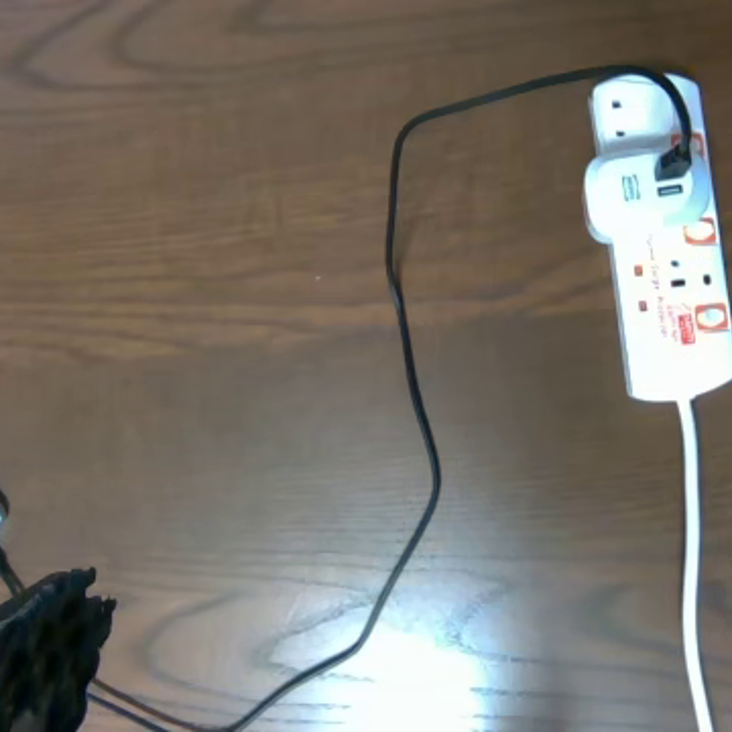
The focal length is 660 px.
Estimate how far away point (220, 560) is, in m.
0.483
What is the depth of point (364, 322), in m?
0.469
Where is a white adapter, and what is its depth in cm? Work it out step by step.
Pixel: (653, 216)
Endpoints: (631, 75), (680, 398)
Size in the image = √((680 - 631)² + (398 - 75)²) = 327 px
Actual size ≈ 20.5 cm
Distance = focal length × actual size / size in the image = 660 × 20.5 / 327 = 41.4 cm
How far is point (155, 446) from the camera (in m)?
0.496
